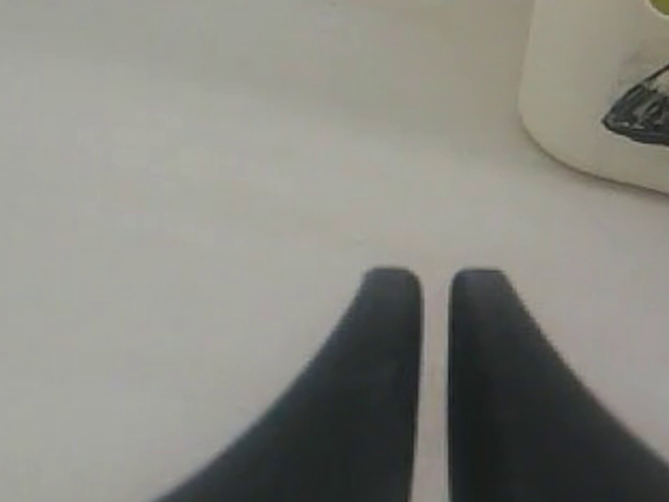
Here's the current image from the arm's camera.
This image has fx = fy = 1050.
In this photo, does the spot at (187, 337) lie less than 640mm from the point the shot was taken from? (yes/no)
Yes.

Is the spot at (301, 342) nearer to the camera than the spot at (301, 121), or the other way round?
spot at (301, 342)

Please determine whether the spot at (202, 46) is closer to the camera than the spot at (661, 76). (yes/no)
No.

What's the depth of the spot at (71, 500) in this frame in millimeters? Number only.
332

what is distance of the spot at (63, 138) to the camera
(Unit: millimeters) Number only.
463

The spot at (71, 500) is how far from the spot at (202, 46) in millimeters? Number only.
268

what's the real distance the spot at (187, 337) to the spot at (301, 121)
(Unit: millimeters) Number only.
145

